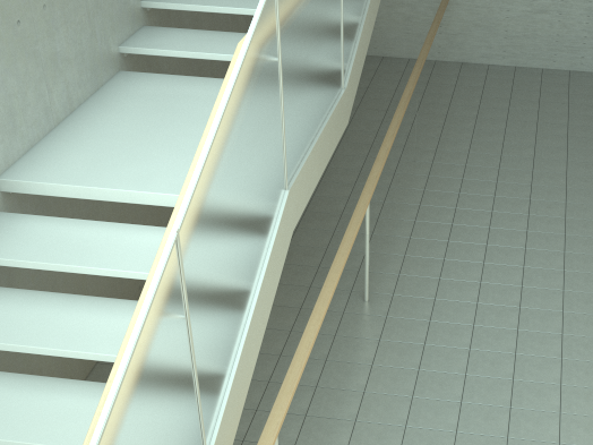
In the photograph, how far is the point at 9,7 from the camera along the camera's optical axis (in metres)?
5.59

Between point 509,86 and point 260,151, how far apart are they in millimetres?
7586

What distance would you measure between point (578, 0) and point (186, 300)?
9.33 m

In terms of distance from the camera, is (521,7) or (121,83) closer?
(121,83)

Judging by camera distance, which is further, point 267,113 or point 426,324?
point 426,324

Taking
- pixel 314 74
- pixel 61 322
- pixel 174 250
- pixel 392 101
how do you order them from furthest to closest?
1. pixel 392 101
2. pixel 314 74
3. pixel 61 322
4. pixel 174 250

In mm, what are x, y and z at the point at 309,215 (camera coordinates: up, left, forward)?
(42, -118, 8663)

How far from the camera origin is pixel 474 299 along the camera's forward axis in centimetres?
732

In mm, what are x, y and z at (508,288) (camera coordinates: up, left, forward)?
(-487, -1639, 7463)

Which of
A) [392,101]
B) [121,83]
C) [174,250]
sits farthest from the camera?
[392,101]

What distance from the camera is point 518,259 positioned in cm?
787

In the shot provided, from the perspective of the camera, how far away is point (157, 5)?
730 centimetres

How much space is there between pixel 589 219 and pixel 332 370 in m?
3.24

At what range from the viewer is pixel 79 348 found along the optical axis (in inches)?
178

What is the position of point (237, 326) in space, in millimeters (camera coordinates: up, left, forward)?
(-459, 265, 4335)

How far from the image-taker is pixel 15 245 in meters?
5.09

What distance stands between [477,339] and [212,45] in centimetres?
265

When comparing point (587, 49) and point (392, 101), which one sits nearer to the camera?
point (392, 101)

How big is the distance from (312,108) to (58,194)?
1.44m

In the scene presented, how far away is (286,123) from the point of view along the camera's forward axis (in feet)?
16.5

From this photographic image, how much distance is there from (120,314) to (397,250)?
12.1ft

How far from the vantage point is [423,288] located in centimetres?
749

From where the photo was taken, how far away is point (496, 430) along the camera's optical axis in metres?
5.85
